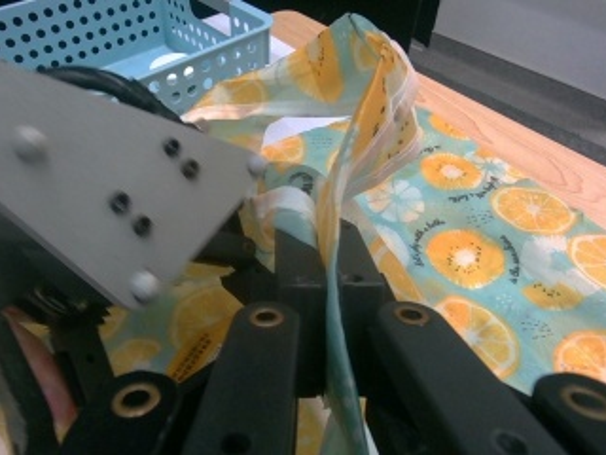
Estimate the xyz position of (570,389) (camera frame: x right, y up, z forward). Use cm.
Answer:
(3.7, -2.2, 5.9)

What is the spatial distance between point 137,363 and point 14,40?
0.355 meters

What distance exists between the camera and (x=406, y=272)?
262 millimetres

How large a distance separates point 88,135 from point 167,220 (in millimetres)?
29

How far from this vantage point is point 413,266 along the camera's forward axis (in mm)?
270

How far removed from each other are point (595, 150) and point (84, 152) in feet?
5.344

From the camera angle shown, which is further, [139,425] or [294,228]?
[294,228]

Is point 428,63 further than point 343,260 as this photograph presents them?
Yes

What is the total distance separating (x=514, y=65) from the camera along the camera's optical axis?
5.267ft

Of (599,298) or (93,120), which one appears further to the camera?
(599,298)

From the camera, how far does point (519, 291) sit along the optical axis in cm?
25.9

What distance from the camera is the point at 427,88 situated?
0.455 m

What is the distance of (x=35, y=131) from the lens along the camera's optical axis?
85 millimetres

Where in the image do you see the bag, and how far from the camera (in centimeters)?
[481,236], 28.4 centimeters

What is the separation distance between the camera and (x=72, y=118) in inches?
3.64

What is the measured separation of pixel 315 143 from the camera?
0.346 m

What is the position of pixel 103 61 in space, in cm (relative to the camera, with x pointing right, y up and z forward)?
(-22.4, 18.6, 44.5)

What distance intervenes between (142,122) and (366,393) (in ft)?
0.278
